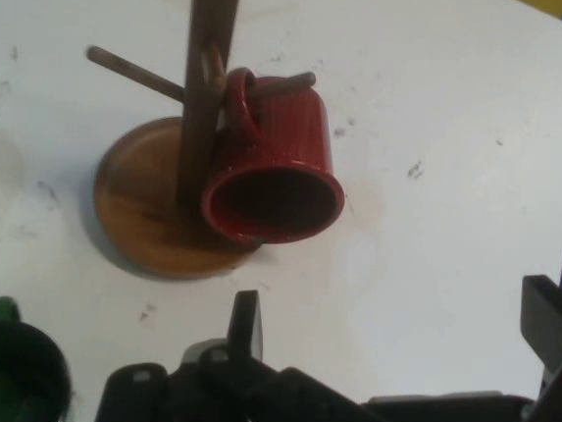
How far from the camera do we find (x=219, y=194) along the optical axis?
16.94 inches

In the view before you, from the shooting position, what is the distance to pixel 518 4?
70.8 centimetres

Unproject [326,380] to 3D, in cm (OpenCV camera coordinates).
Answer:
(3.4, 12.9, 45.4)

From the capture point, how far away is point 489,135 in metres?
0.601

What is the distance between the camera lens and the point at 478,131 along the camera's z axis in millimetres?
601

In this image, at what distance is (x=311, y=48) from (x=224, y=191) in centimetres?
24.4

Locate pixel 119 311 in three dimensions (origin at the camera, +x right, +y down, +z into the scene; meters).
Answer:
(-0.121, 0.075, 0.449)

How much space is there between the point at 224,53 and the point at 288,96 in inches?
3.51

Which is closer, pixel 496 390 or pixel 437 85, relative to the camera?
pixel 496 390

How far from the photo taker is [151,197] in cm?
48.2

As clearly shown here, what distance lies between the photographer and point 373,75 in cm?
61.0

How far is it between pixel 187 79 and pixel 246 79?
47mm

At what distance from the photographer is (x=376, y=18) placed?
2.133 feet

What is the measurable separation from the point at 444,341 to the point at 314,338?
10.9cm

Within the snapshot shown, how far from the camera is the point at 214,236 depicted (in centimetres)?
47.7

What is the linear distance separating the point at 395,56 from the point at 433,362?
12.73 inches

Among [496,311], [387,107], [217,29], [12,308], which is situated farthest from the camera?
[387,107]

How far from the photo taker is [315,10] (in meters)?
0.638

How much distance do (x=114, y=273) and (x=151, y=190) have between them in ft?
0.237

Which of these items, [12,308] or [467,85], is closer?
[12,308]

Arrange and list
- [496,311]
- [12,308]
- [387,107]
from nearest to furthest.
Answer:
1. [12,308]
2. [496,311]
3. [387,107]

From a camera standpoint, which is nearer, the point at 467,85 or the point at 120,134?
the point at 120,134

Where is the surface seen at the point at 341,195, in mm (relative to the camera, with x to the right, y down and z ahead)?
(41, -10, 401)
